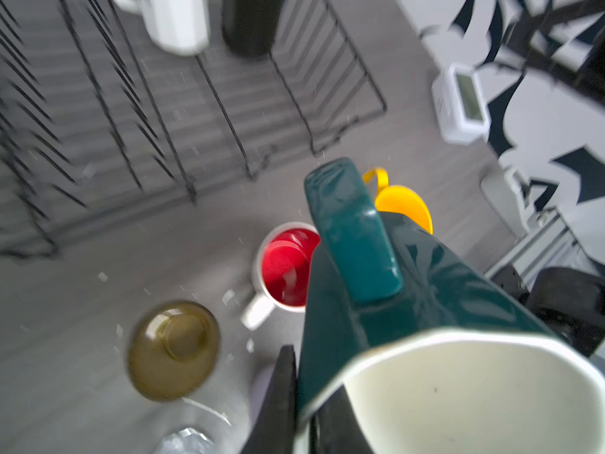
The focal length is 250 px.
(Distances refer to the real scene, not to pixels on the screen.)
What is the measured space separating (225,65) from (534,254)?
63.9 cm

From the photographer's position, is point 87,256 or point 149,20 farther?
point 149,20

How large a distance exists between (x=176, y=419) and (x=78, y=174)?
0.28 m

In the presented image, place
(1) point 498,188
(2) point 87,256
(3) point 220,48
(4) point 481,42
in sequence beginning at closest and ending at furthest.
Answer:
(2) point 87,256 < (3) point 220,48 < (1) point 498,188 < (4) point 481,42

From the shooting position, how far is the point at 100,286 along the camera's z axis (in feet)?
0.91

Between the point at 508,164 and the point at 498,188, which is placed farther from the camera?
the point at 508,164

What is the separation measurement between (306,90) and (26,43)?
36.8 cm

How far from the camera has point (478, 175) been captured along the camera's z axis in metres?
0.50

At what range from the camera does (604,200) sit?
47.2 centimetres

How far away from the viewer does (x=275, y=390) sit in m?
0.07

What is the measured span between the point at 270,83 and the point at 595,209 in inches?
25.80

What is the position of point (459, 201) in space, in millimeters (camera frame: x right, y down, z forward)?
(291, -45, 466)

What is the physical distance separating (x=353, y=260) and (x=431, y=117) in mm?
542

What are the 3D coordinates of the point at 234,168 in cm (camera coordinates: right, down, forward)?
(-9.4, -7.7, 35.0)

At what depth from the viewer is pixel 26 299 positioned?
257mm

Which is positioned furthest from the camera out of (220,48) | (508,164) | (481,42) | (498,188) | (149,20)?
(508,164)

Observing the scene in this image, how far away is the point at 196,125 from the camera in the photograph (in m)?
0.35

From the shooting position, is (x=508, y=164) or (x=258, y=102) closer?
(x=258, y=102)

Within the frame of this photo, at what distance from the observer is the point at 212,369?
0.727 ft

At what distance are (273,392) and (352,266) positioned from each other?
38 mm

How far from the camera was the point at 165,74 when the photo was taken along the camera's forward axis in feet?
1.15

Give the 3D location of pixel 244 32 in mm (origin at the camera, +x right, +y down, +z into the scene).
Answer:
(-79, -247, 334)

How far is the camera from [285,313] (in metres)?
0.33
